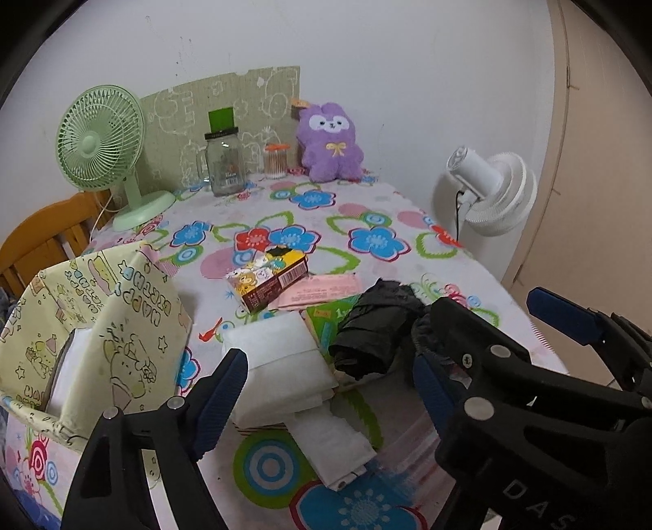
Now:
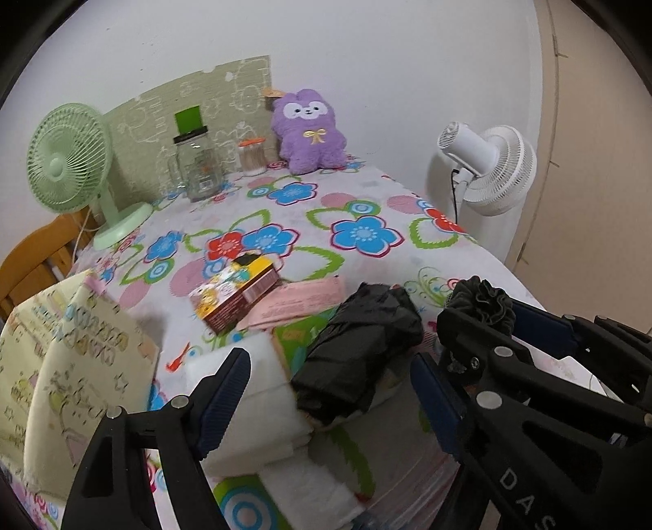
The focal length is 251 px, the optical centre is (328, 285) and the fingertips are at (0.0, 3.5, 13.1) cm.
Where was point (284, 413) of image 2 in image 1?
[314, 372]
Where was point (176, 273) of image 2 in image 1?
[205, 259]
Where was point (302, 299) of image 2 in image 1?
[326, 289]
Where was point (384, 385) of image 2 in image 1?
[394, 357]
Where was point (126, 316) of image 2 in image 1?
[171, 286]
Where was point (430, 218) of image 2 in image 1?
[434, 233]
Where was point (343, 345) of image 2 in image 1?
[371, 320]
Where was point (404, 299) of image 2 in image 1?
[411, 293]
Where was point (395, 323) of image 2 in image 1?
[408, 305]
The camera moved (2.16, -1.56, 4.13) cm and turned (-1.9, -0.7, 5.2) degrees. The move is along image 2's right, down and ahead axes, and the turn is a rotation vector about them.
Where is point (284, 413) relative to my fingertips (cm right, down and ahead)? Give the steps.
Match in image 1: (314, 372)
Lens distortion: too large to triangulate
Depth by eye: about 11.7 cm
Right of the camera: about -2.3 cm
Down from the camera: about 6.7 cm
From the fingertips = (right, down, depth) - fingertips = (-2.3, 6.7, 11.7) - (0.0, 3.5, 13.1) = (-2.3, 3.2, -1.4) cm
Is that point where the fingertips would close? no
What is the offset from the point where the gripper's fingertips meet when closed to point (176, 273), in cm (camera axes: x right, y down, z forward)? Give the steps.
Match in image 1: (205, 259)
Lens distortion: too large to triangulate
Depth by eye: about 25.8 cm
Right of the camera: about -18.0 cm
Down from the camera: about -1.4 cm
From the fingertips = (right, down, depth) - fingertips = (-18.0, -1.4, 25.8) - (0.0, 3.5, 13.1) = (-18.0, -4.9, 12.7) cm
Is that point where the fingertips would close? no
